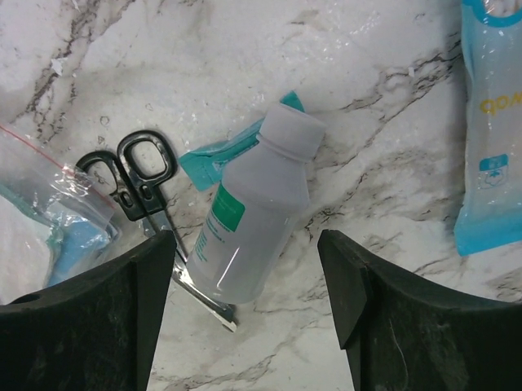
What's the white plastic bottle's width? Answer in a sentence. The breadth of the white plastic bottle is about 41mm.
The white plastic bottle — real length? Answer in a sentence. The estimate for the length of the white plastic bottle is 101mm.
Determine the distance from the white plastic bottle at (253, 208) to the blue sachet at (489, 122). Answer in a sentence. In the real scene, the white plastic bottle and the blue sachet are separated by 123mm, point to point.
